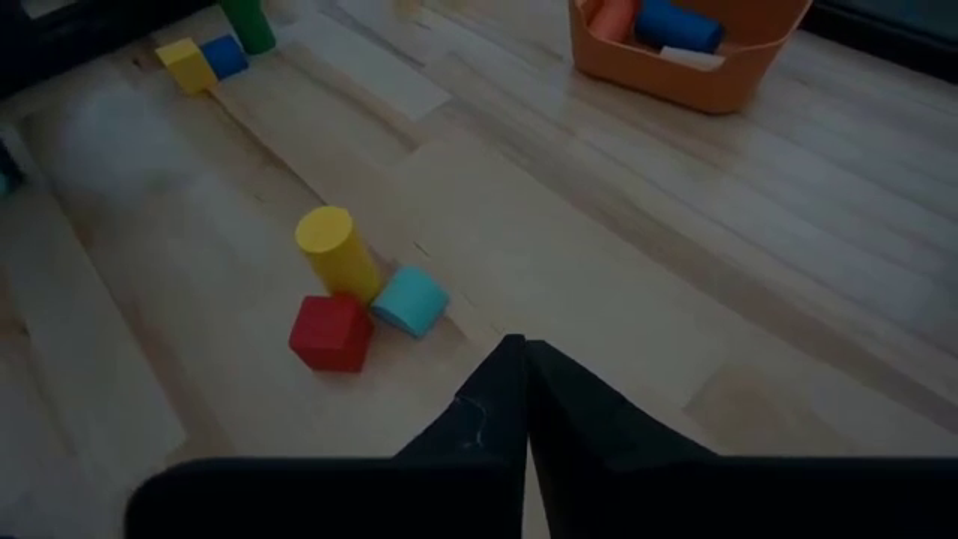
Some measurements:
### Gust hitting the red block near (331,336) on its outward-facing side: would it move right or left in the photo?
Right

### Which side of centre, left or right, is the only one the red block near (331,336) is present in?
Left

